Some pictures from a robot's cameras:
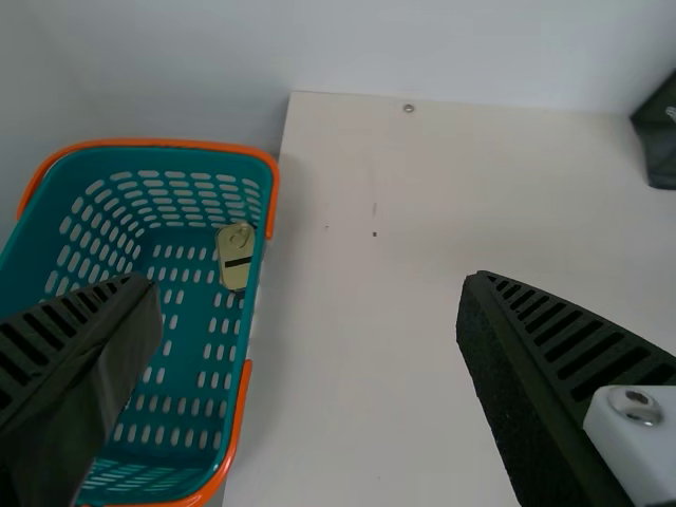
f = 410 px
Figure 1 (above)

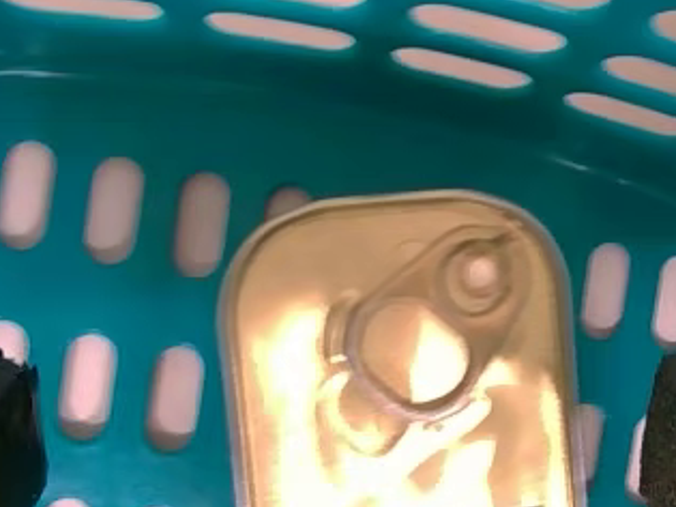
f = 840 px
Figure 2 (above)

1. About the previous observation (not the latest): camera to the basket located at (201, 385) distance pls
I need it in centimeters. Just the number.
54
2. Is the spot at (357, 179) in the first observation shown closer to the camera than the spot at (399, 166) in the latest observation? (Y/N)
N
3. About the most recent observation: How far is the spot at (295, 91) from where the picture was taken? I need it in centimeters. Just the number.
18
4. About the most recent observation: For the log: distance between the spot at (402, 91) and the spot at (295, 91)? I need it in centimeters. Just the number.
2
